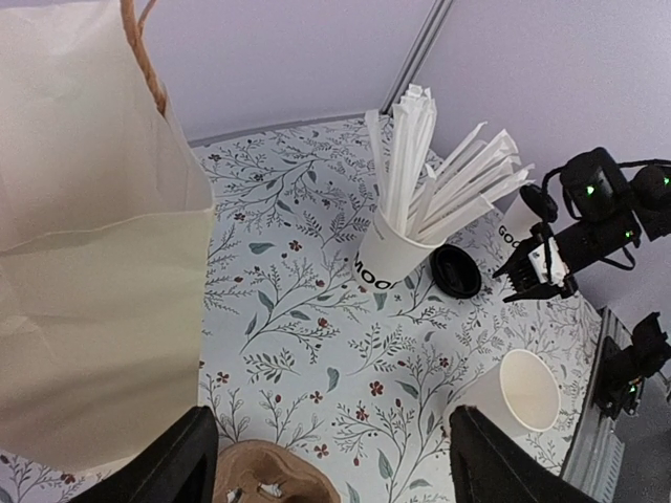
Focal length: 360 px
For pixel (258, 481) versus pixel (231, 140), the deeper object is pixel (231, 140).
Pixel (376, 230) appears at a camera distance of 0.38 meters.
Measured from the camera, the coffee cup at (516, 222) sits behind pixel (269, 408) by 0.29 meters.
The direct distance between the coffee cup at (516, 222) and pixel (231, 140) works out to 0.52 meters.
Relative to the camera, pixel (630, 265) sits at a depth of 0.60 meters.
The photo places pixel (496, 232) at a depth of 0.66 meters.
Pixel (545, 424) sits 0.27 meters from the camera.
